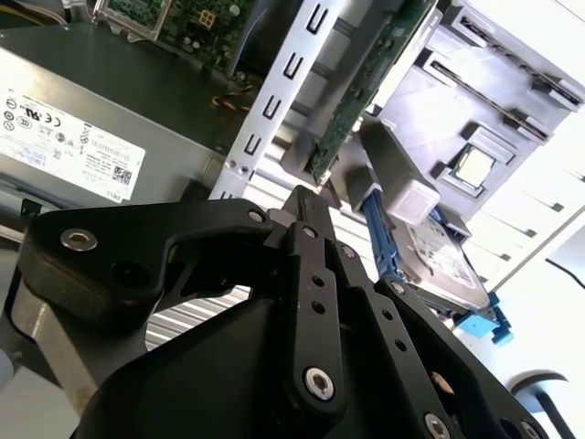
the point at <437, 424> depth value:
6.4 cm
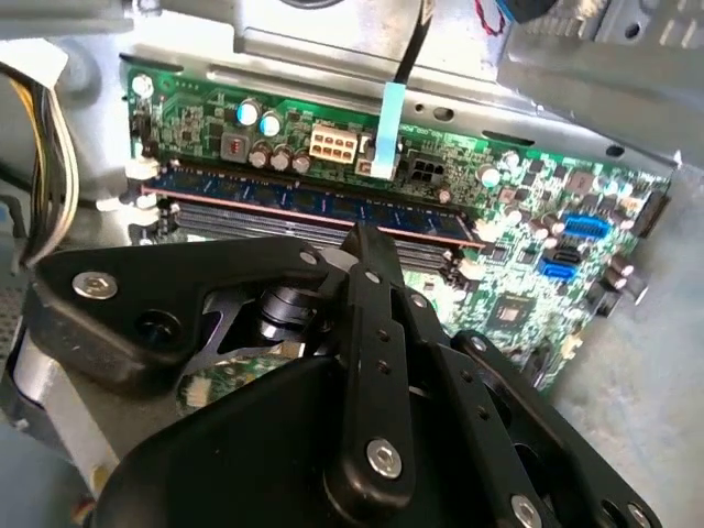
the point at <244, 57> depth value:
17.9 cm
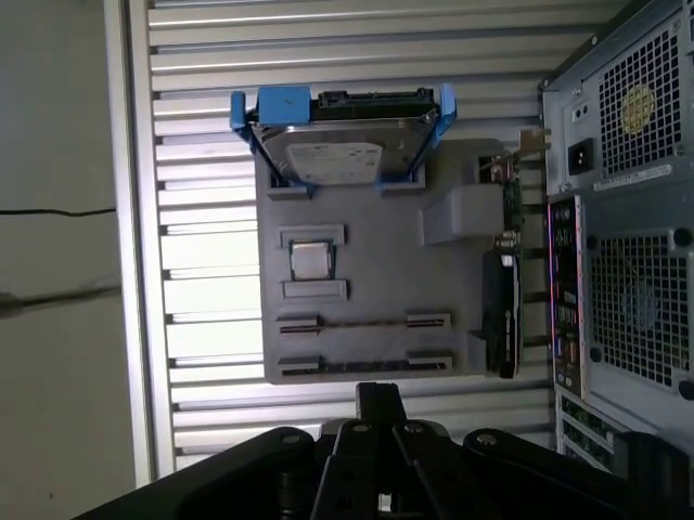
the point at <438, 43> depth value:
37.7 cm
